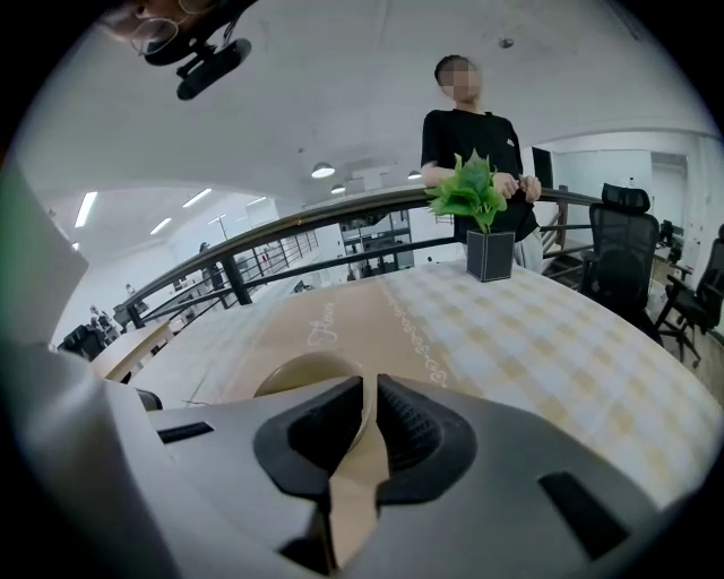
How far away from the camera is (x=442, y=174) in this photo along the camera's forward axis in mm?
516

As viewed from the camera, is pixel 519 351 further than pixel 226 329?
No

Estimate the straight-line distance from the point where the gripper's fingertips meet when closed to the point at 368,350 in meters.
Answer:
0.150

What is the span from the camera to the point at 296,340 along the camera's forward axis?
0.996 feet

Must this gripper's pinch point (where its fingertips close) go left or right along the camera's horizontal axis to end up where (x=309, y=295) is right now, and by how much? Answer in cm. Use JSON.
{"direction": "left", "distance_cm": 16.4}

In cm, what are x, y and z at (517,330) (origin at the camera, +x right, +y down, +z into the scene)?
(23.2, 6.4, 20.6)

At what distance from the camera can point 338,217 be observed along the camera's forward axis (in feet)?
2.106

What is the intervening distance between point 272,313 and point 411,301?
36.7cm

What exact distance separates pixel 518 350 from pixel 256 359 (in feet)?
1.389

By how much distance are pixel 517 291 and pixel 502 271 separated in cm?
6.2

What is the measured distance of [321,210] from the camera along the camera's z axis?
63.1 centimetres

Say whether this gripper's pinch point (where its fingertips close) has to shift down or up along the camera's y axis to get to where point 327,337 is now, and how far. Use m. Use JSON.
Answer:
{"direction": "down", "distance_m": 0.035}

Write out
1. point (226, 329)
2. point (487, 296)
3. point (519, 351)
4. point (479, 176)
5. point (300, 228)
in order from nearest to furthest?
point (519, 351) → point (479, 176) → point (487, 296) → point (226, 329) → point (300, 228)

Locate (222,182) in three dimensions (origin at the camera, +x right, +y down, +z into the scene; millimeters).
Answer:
(-2348, -1738, 2013)

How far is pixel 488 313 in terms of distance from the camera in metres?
0.261

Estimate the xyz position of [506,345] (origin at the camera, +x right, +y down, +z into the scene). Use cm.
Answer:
(19.5, 7.9, 19.2)

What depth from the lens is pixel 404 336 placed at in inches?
10.35

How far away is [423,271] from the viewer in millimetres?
496

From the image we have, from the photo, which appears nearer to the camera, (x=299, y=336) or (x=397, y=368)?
(x=397, y=368)

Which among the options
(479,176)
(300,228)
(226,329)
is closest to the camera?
(479,176)

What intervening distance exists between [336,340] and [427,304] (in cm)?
18.9

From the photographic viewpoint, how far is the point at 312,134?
2.683 metres

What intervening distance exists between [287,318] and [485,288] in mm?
466

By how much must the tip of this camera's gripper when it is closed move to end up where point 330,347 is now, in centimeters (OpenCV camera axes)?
(-5.1, 4.5, 16.4)

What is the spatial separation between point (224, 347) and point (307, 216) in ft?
1.767

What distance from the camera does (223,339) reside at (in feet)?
1.151

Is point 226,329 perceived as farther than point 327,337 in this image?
Yes
